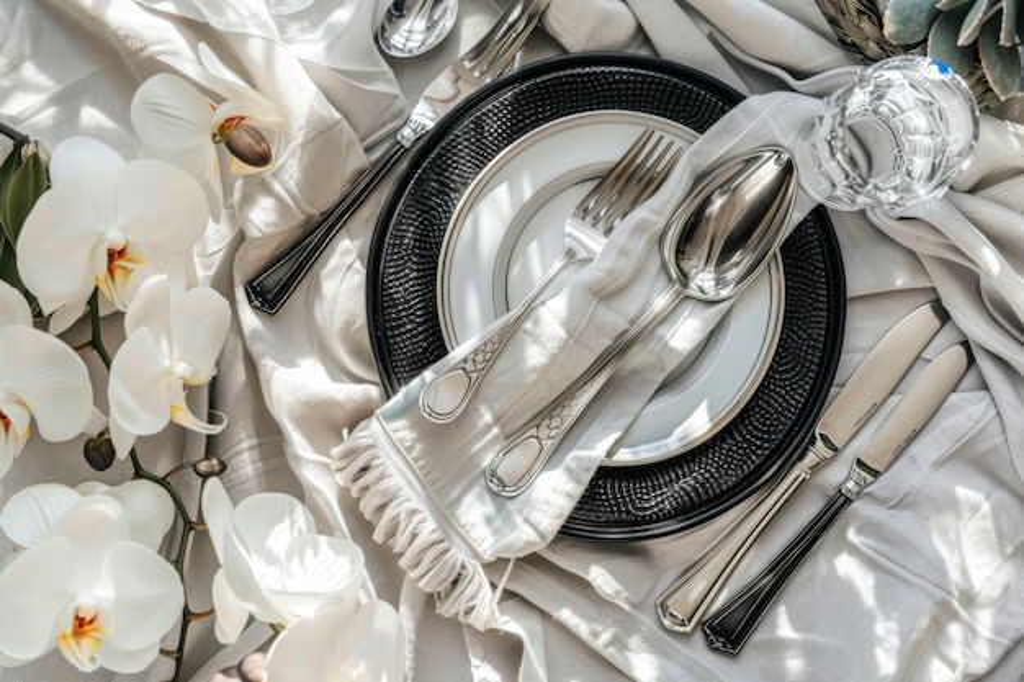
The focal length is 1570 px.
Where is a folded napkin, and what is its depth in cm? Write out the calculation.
Position in the image: (519, 385)
Edges: (401, 561), (794, 95)
Apparent size = √((794 − 401)² + (561 − 95)²) = 610 px
Physical size ≈ 36.4 cm
Depth = focal length × physical size ÷ apparent size = 1570 × 36.4 ÷ 610 = 93.7 cm
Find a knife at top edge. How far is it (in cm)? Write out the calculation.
Position in the image: (817, 455)
Edges: (666, 625), (938, 305)
Apparent size = √((938 − 666)² + (625 − 305)²) = 420 px
Physical size ≈ 25.7 cm
Depth = focal length × physical size ÷ apparent size = 1570 × 25.7 ÷ 420 = 96.1 cm
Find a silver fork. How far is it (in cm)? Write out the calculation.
Position in the image: (576, 251)
Edges: (429, 417), (668, 139)
Apparent size = √((668 − 429)² + (417 − 139)²) = 367 px
Physical size ≈ 22.1 cm
Depth = focal length × physical size ÷ apparent size = 1570 × 22.1 ÷ 367 = 94.5 cm
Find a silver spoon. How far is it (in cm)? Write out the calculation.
Position in the image: (694, 269)
Edges: (494, 491), (789, 154)
Apparent size = √((789 − 494)² + (491 − 154)²) = 448 px
Physical size ≈ 26.9 cm
Depth = focal length × physical size ÷ apparent size = 1570 × 26.9 ÷ 448 = 94.3 cm
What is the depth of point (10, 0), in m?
0.98
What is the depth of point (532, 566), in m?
0.97
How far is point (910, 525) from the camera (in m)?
0.96
